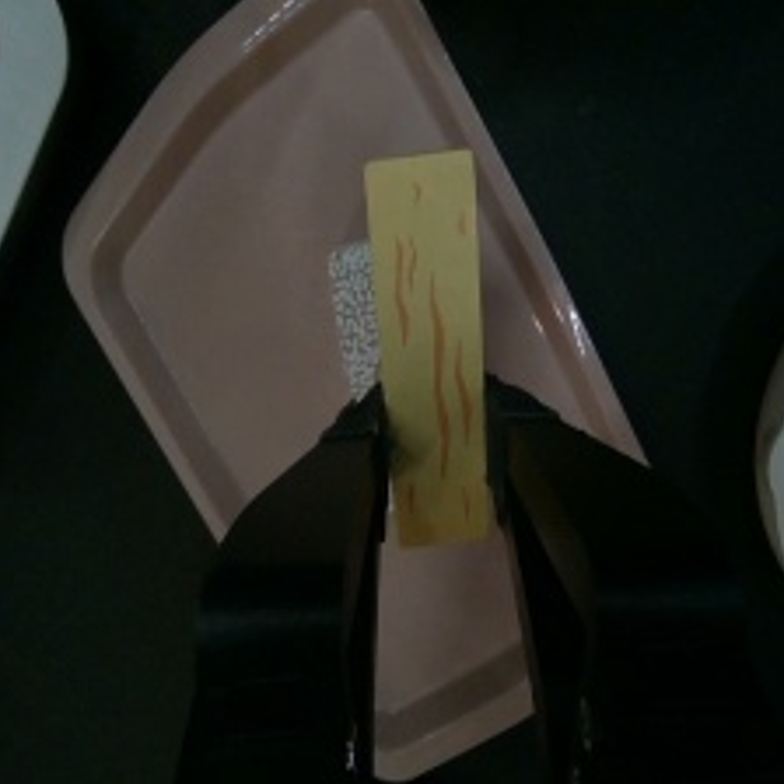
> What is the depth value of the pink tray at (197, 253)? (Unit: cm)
approx. 20.1 cm
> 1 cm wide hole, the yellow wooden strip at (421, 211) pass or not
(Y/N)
N
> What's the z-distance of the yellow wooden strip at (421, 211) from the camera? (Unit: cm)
approx. 12.1 cm
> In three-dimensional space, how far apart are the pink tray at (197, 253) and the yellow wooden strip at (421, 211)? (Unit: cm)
approx. 11.3 cm
